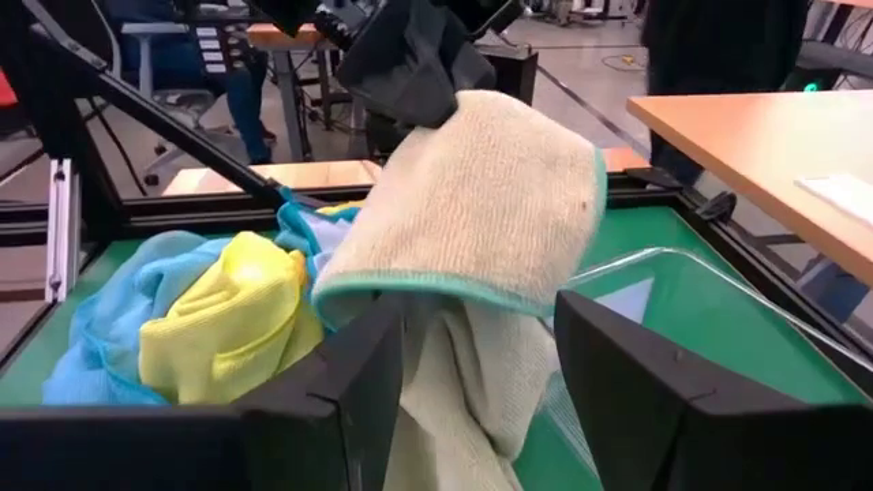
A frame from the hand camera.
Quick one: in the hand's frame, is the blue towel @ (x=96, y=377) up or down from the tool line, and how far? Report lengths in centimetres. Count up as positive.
-15.1

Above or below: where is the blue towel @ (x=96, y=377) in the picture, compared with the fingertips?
below

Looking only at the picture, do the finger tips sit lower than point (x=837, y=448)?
no

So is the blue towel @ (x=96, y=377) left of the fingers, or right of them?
left

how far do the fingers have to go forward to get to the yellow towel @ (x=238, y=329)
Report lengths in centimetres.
16.1

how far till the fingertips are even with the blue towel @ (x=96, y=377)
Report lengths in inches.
6.9

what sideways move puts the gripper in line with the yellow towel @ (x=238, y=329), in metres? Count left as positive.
0.144

